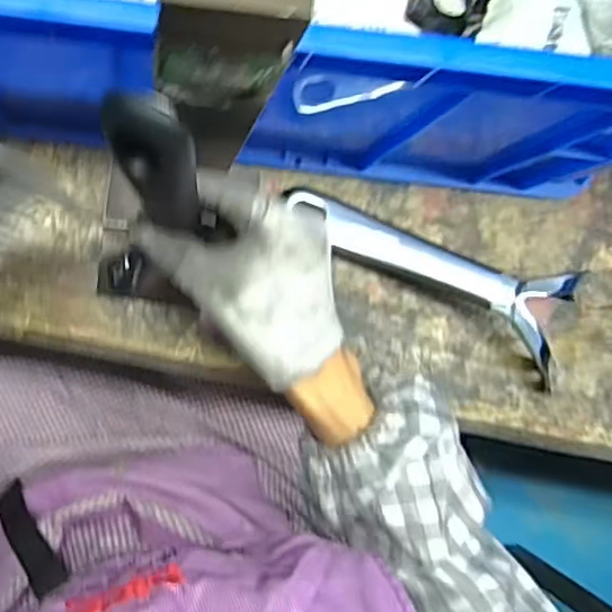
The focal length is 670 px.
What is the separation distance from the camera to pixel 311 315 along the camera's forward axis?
33.9cm

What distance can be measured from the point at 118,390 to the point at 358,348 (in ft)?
0.827

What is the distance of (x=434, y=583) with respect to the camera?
0.390m

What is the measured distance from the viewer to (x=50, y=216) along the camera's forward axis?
0.426 meters

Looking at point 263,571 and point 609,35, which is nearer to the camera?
point 263,571

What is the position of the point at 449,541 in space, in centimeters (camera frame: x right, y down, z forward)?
(6.8, 11.7, 37.8)

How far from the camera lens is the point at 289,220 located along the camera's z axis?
0.325 metres

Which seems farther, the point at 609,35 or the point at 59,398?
the point at 59,398

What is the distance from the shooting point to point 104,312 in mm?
431

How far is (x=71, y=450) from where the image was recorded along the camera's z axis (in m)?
0.567

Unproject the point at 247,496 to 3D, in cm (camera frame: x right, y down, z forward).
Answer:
(-5.0, 14.2, 53.2)

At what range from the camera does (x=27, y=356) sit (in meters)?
0.597

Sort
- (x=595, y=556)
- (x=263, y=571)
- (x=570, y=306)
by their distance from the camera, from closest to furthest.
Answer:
(x=263, y=571), (x=570, y=306), (x=595, y=556)

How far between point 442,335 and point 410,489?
0.140m

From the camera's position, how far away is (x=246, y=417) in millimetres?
599

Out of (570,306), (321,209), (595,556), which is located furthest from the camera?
(595,556)

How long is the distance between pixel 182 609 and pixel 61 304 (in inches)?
8.28

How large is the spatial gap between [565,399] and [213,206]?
0.307m

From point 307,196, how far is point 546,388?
0.682 ft

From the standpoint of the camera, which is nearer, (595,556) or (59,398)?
(59,398)

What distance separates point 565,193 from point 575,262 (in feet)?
0.163

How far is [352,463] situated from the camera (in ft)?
1.192

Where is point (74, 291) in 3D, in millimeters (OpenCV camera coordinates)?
(-156, -10, 428)
